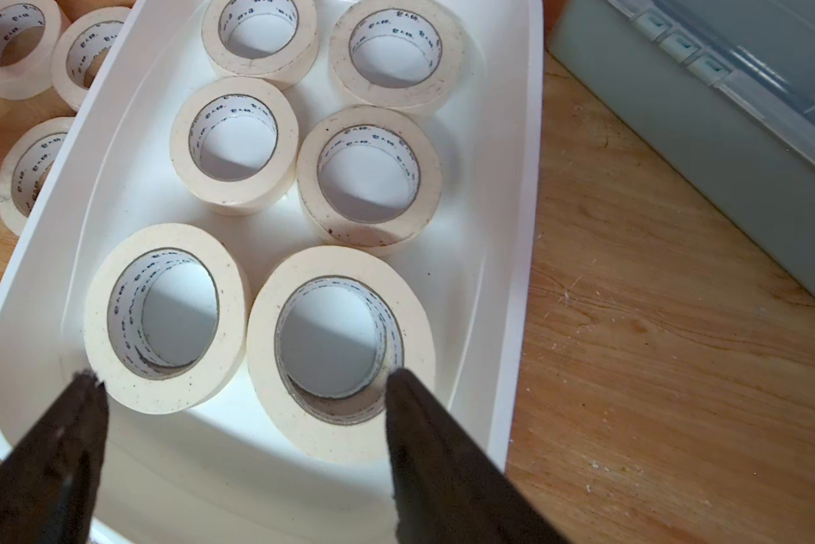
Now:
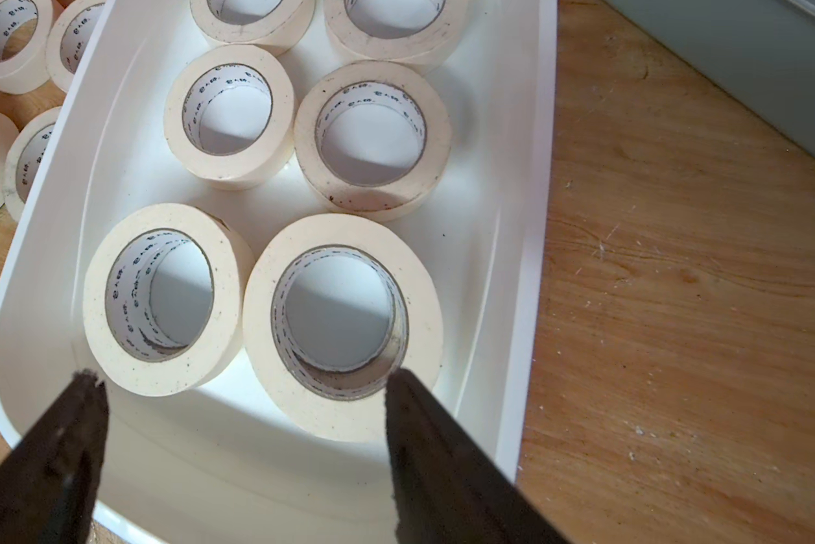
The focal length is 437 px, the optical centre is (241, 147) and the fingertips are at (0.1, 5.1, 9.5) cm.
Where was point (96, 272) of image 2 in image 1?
[99, 286]
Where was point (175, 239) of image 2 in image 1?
[177, 259]
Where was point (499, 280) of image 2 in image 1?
[485, 319]
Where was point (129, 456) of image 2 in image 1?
[119, 475]
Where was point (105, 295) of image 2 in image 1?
[107, 309]
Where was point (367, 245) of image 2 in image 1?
[367, 277]
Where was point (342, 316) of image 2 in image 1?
[333, 345]
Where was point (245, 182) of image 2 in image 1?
[247, 208]
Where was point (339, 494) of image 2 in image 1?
[326, 520]
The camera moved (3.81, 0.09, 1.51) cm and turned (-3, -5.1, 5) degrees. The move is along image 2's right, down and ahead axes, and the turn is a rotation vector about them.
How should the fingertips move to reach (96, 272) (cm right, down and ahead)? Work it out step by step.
Same point in image 1: (99, 286)
Lens distortion: small
With the camera's turn undone = (99, 286) rotated by (3, 5.1, -5) degrees = (154, 268)
Shift in x = 154 - 96 = 58 px
Pixels from centre = 154 - 241 = -87 px
Depth = (focal length * move right - pixels from centre * move ahead) / shift = (437 * 3.81 - (-87) * 1.51) / 58 = (1664.97 - (-131.37)) / 58 = 1796.34 / 58 = 31.0 cm
Right of the camera ~ -10.3 cm
Down from the camera ~ 8.3 cm
From the fingertips = (right, down, depth) - fingertips = (-10.3, 8.3, 31.0) - (0.1, 5.1, 9.5) = (-10.4, 3.2, 21.5) cm
Between the fingers? no
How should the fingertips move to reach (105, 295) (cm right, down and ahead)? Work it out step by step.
Same point in image 1: (107, 309)
Lens distortion: small
With the camera's turn undone = (107, 309) rotated by (3, 5.1, -5) degrees = (163, 289)
Shift in x = 163 - 105 = 58 px
Pixels from centre = 163 - 241 = -78 px
Depth = (focal length * move right - pixels from centre * move ahead) / shift = (437 * 3.81 - (-78) * 1.51) / 58 = (1664.97 - (-117.78)) / 58 = 1782.75 / 58 = 30.7 cm
Right of the camera ~ -9.6 cm
Down from the camera ~ 9.7 cm
From the fingertips = (right, down, depth) - fingertips = (-9.6, 9.7, 30.7) - (0.1, 5.1, 9.5) = (-9.7, 4.6, 21.2) cm
Between the fingers? no
